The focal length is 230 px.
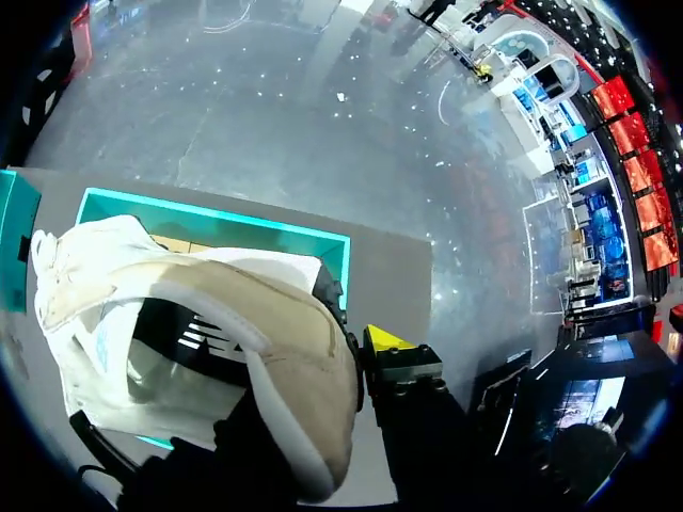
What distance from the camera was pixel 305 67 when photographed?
1.49 metres

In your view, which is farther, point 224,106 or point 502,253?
point 502,253

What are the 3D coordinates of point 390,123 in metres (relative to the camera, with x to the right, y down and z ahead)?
(0.367, -1.035, 1.688)

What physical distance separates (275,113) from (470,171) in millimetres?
1927

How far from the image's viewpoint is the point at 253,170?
114.7 centimetres

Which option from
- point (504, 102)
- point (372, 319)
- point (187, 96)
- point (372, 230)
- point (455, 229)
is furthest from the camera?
point (504, 102)

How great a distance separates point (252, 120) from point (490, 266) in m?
2.29

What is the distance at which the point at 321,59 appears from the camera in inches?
62.72

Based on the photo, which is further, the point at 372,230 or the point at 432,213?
the point at 432,213

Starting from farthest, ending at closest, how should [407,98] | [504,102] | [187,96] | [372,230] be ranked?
[504,102], [407,98], [187,96], [372,230]

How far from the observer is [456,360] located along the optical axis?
1430mm

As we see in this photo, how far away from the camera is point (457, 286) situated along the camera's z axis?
156.1 cm

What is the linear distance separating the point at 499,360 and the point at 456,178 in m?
1.88

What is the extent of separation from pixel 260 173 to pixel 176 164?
527 millimetres

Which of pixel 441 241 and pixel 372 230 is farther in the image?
pixel 441 241

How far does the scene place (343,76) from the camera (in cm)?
163.2

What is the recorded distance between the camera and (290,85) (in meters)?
1.38

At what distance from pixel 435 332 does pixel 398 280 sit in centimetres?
117.8

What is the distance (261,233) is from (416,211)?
144.6cm

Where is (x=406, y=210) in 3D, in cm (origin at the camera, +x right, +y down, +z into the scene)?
(40.9, -24.2, 150.8)

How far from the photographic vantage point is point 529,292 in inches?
86.54

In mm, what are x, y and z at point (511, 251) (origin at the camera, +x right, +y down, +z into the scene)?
(1897, 61, 2101)

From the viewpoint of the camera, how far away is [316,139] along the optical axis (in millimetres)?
1356
